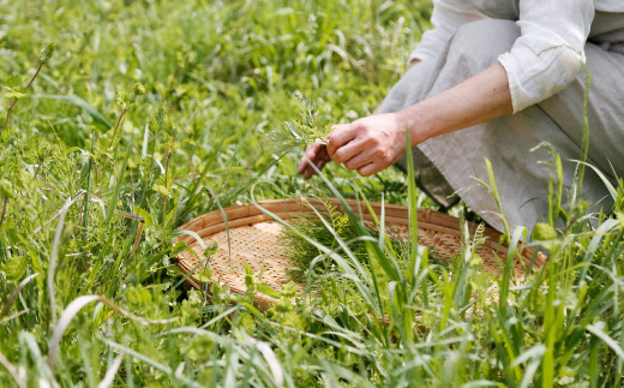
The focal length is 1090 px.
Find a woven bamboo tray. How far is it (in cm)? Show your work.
Pixel: (275, 264)
Edge pixels: (181, 239), (541, 254)
Size in pixels = sqrt((541 - 181)^2 + (254 - 239)^2) = 360 px
True size ≈ 47.0 cm
Depth = focal length * true size / size in pixels = 1090 * 47.0 / 360 = 142.3 cm
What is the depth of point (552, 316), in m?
1.032
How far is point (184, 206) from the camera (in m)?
1.398
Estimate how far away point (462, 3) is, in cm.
151.0
